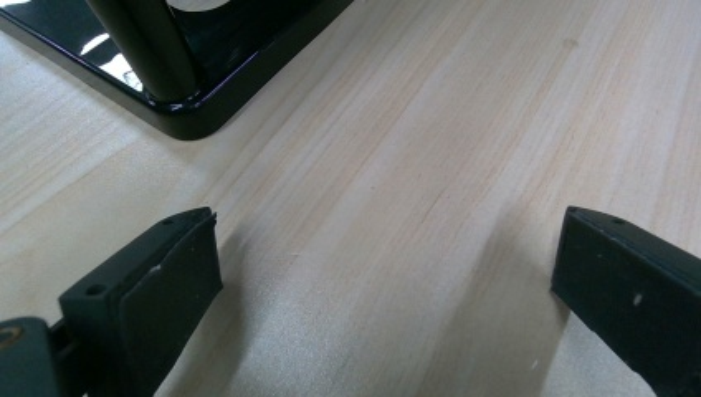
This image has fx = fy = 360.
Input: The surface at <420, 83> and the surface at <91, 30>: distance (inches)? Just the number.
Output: 4.7
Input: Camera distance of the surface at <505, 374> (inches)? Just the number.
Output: 3.5
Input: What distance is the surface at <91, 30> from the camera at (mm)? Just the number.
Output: 127
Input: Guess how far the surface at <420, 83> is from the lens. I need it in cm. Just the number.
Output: 13.1
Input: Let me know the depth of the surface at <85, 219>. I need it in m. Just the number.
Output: 0.106
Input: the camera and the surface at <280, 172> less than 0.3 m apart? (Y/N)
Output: Y.
